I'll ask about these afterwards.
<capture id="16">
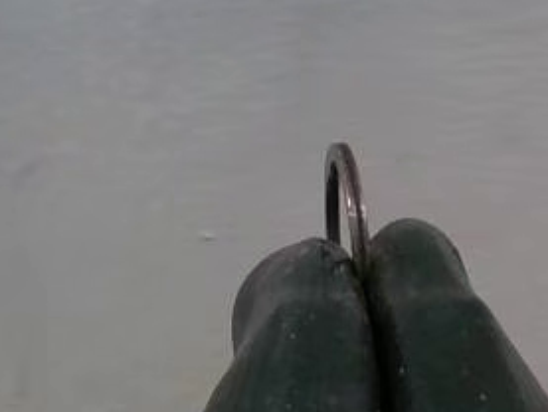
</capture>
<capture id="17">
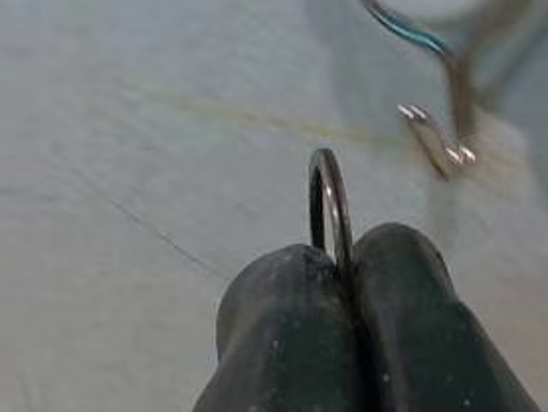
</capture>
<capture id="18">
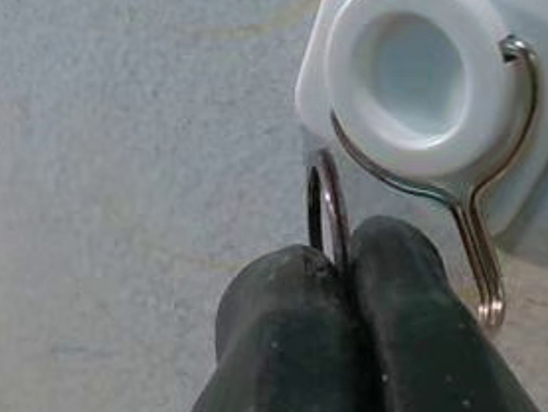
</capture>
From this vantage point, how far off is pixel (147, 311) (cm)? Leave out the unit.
20.0

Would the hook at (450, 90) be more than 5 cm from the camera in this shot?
yes

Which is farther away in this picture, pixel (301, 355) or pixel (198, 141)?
pixel (198, 141)

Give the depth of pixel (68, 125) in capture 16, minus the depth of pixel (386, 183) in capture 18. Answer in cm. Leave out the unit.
15.6

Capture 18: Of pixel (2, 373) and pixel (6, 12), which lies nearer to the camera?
pixel (6, 12)

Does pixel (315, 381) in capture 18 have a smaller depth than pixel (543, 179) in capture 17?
yes

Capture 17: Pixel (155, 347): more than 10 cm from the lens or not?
yes

